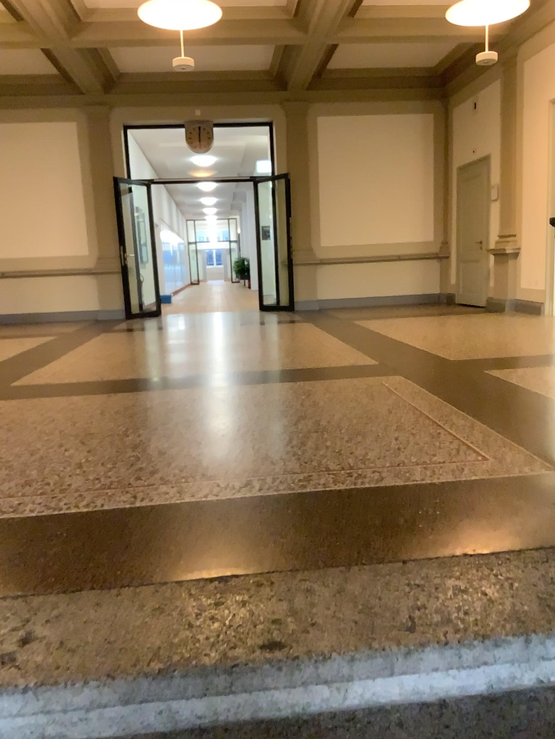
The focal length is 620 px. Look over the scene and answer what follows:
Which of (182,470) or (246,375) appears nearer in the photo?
(182,470)

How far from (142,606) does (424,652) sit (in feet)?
2.14

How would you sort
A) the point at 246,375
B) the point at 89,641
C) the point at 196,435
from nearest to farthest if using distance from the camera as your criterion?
the point at 89,641 → the point at 196,435 → the point at 246,375

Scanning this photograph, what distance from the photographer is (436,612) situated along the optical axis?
1.40 metres

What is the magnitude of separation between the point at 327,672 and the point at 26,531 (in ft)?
3.56

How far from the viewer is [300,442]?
274 cm

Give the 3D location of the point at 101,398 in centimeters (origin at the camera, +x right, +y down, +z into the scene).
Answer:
(-106, 22, 375)

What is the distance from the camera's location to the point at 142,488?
2232 mm

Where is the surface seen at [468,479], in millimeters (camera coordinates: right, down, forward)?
(684, 421, 2203)

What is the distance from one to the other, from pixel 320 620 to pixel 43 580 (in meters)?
0.74

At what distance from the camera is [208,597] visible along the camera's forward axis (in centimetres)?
149

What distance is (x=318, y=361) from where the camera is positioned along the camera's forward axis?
466 centimetres

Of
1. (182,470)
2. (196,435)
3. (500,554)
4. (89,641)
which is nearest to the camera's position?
(89,641)

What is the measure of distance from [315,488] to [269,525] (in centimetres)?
33

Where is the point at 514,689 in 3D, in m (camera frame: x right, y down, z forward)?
(0.51, 0.70, 1.32)

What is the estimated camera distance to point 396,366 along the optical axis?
433 cm

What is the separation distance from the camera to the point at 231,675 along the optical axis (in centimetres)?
125

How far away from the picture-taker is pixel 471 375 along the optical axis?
12.9 feet

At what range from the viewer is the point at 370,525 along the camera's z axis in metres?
1.85

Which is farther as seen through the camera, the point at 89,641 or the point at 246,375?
the point at 246,375

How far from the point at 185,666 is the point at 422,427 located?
6.19 feet

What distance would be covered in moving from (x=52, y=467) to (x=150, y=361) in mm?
2386
